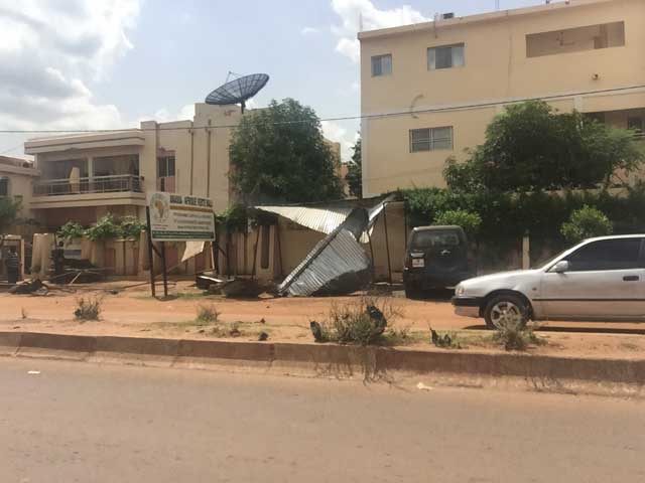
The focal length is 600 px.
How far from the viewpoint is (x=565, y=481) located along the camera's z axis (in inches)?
154

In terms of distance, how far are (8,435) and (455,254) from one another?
37.4ft

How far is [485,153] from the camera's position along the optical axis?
20.7m

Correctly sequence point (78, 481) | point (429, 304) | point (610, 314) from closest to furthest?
1. point (78, 481)
2. point (610, 314)
3. point (429, 304)

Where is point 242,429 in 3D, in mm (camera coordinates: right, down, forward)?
(-681, 1597, 5086)

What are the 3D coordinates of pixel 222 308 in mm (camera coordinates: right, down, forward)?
(-2352, 1572, 14039)

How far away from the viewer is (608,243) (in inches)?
360

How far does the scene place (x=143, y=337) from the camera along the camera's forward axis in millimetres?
8242

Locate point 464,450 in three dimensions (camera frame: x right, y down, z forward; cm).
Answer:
(106, 157, 449)

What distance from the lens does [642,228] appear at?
57.2 ft

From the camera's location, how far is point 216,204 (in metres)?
34.6

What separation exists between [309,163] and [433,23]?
27.8ft

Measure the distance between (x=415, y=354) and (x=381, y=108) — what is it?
2215 centimetres

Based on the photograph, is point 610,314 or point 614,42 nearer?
point 610,314

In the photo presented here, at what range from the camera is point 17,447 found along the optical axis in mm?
4699

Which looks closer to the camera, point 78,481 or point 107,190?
point 78,481

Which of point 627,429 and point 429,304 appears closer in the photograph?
point 627,429

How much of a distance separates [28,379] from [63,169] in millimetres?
34472

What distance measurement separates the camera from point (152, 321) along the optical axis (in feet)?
36.1

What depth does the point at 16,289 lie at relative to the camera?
19.0 meters

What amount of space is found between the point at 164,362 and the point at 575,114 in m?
17.4

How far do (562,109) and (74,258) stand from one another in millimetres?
21036

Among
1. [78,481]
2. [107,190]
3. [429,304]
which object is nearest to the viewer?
[78,481]
